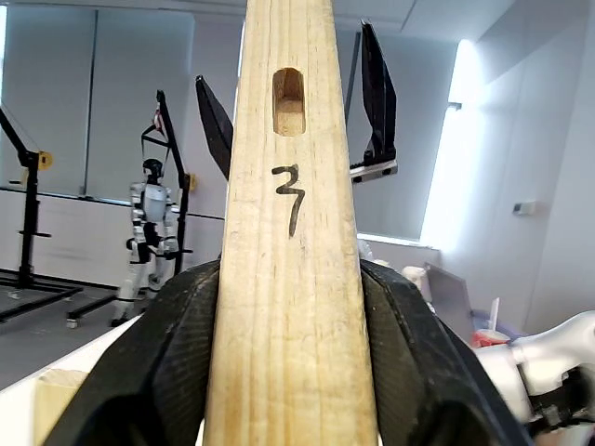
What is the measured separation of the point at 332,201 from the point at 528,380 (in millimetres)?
311

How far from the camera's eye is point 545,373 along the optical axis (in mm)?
264

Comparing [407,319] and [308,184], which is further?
[308,184]

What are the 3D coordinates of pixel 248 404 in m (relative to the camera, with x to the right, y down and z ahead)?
(-0.011, 0.037, 0.066)

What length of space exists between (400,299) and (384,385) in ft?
0.07

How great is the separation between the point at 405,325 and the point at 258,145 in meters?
0.07

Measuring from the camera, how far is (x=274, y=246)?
80mm

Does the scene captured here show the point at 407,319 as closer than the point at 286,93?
Yes

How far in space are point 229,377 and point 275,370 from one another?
0.01 meters

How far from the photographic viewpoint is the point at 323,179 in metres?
0.09

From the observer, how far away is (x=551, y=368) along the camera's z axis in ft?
0.86

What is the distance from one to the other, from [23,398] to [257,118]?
2.144ft

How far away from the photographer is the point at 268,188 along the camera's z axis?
0.286 ft

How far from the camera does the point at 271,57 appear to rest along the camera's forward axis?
0.350 ft

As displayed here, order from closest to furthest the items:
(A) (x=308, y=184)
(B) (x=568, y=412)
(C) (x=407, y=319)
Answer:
(C) (x=407, y=319) < (A) (x=308, y=184) < (B) (x=568, y=412)

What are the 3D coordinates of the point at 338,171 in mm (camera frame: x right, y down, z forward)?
(13, -23, 90)

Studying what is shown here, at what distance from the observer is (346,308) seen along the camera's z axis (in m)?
0.07

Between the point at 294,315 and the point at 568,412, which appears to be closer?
the point at 294,315

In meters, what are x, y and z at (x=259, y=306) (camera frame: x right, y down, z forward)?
(-0.010, 0.016, 0.073)

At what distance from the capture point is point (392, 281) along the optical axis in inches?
2.92

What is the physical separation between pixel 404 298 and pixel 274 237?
0.125ft

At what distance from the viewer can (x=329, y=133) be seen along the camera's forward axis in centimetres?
9.5

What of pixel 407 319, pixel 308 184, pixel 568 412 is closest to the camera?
pixel 407 319
